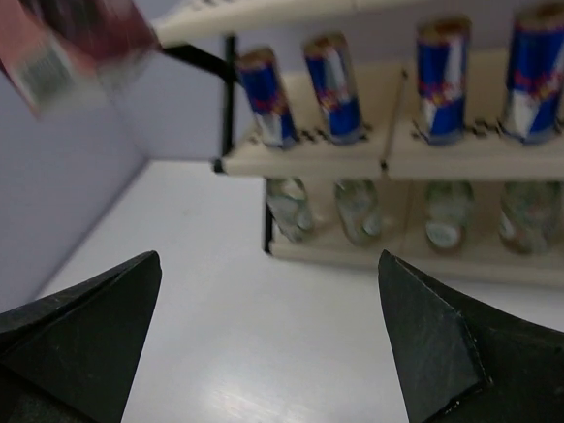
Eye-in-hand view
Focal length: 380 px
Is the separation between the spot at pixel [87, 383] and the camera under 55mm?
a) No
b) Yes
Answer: a
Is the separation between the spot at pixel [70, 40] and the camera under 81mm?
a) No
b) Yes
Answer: a
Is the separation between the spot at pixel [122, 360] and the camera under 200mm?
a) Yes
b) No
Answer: a
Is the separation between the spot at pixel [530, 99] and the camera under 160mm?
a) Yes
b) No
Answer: b
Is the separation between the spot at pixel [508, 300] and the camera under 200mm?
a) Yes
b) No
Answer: b
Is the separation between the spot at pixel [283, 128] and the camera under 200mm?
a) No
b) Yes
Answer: a
